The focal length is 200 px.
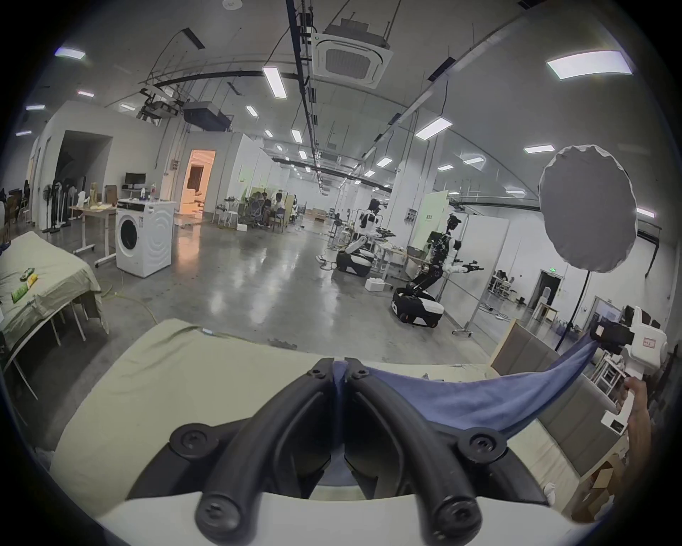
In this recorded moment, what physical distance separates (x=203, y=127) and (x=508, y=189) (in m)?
11.40

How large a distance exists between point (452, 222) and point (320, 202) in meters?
5.54

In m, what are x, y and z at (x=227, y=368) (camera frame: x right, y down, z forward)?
(-0.417, 0.348, 0.616)

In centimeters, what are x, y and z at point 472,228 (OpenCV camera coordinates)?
(215.1, -73.6, 279.5)

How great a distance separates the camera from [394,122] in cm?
479.6

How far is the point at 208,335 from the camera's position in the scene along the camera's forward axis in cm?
73.7

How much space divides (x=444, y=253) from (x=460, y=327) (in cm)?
123.9

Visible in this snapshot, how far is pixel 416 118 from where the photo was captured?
15.497 ft

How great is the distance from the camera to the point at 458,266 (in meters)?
2.27

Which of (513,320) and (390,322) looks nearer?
(513,320)

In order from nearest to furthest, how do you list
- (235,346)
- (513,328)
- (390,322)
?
(235,346) → (513,328) → (390,322)

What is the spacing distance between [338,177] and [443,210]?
15.995ft

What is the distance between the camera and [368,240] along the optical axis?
403.0 centimetres

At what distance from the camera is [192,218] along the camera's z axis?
4.99m

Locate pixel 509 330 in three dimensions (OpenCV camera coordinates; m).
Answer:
(1.103, 0.367, 0.981)

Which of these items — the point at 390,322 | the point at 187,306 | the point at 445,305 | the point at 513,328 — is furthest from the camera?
the point at 445,305

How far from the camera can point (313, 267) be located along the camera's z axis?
148.49 inches

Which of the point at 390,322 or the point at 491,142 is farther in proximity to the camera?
the point at 491,142

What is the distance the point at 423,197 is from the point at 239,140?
5998 mm

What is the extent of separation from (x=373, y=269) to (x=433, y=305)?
6.958ft

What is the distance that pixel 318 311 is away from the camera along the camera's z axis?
223.7 centimetres

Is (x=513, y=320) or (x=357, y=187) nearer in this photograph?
(x=513, y=320)

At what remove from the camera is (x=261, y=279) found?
2.63m
